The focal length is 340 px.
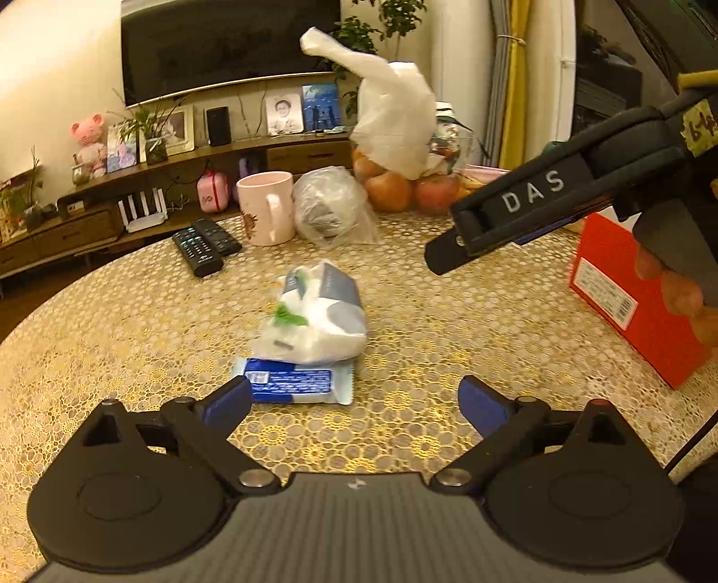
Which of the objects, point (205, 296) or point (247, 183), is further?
point (247, 183)

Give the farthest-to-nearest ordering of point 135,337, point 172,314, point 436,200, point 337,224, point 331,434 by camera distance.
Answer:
point 436,200, point 337,224, point 172,314, point 135,337, point 331,434

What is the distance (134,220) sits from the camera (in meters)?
1.484

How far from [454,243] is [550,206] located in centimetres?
6.4

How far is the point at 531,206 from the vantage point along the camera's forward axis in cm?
9.7

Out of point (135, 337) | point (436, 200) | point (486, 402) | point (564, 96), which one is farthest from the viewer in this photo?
point (564, 96)

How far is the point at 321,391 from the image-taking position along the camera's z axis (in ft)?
0.775

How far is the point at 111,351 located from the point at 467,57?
1809 mm

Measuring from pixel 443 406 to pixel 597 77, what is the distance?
85.74 inches

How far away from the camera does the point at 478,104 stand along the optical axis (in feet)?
4.690

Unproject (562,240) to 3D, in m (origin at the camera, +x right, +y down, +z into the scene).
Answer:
(0.353, -0.098, 0.491)

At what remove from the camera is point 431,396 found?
24.7 centimetres

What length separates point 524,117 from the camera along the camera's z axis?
4.505ft

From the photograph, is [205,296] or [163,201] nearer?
[205,296]

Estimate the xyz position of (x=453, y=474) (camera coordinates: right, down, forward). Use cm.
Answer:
(2.0, 3.6, 6.0)

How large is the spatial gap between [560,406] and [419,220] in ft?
1.282

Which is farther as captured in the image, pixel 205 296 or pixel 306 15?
pixel 306 15

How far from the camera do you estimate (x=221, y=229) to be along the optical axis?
0.497m

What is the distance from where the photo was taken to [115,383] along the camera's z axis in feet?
0.821

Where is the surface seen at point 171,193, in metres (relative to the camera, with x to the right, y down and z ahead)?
(-1.002, -0.568, 1.570)

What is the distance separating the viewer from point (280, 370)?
0.829 ft

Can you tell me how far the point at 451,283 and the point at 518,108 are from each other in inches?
59.26

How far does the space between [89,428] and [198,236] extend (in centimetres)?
46.5
